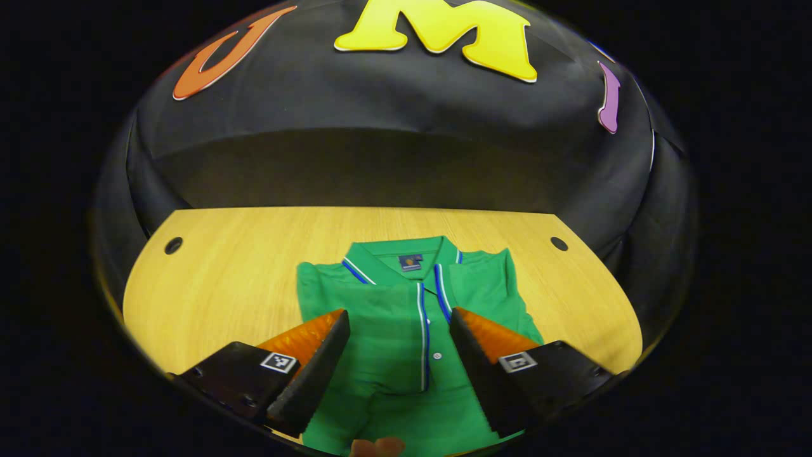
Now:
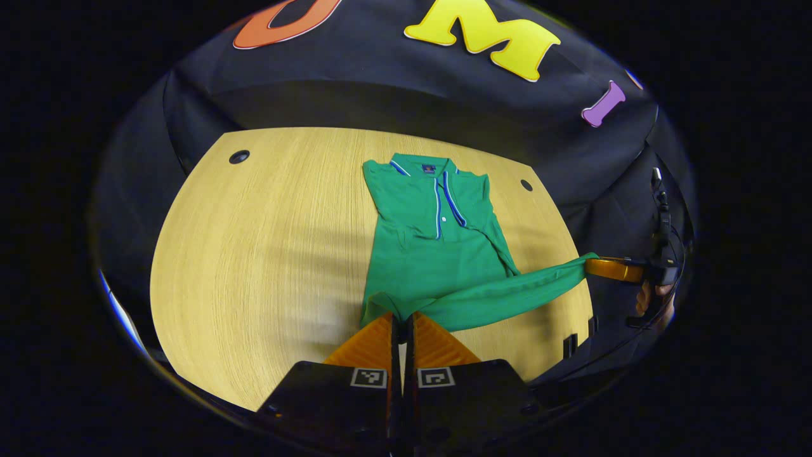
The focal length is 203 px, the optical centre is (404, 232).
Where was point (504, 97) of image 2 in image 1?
[504, 116]
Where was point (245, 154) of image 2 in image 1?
[178, 243]
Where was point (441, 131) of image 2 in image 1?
[425, 191]
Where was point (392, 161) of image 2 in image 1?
[345, 259]
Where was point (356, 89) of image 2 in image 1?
[281, 144]
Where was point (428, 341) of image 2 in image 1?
on the gripper
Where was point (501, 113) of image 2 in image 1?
[506, 144]
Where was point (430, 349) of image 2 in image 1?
on the gripper
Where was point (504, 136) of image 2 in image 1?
[517, 180]
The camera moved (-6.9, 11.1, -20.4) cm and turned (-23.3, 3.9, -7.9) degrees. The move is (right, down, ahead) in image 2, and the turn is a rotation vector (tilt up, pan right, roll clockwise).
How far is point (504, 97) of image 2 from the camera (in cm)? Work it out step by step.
In image 1: (504, 116)
Lens distortion: too large to triangulate
Estimated depth ≈ 38.2 cm
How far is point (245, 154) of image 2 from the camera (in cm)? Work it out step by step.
In image 1: (178, 243)
Lens distortion: too large to triangulate
Estimated depth ≈ 36.8 cm
